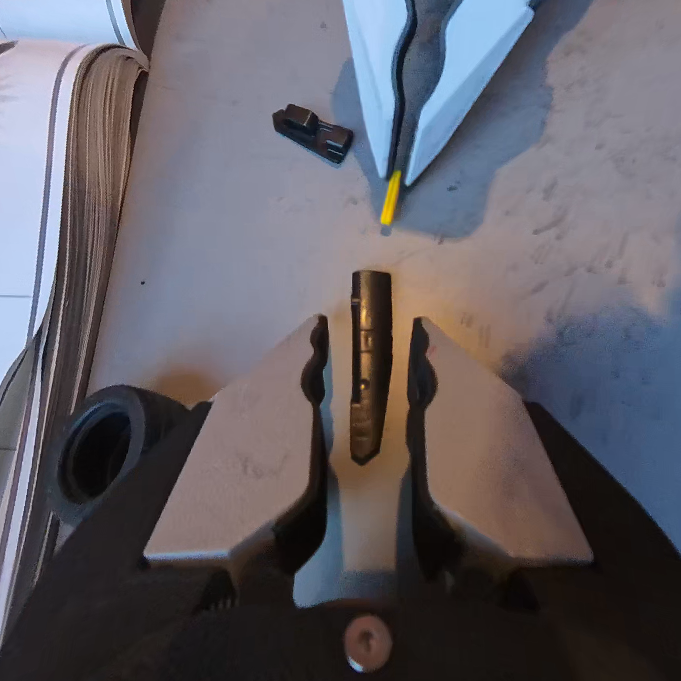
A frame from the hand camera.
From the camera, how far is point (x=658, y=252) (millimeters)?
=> 152 mm
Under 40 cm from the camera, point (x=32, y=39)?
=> Yes
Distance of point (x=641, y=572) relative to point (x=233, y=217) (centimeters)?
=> 17 cm
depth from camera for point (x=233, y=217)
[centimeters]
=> 18 cm
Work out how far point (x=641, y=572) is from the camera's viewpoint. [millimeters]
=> 56 mm
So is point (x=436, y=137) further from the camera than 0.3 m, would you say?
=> No
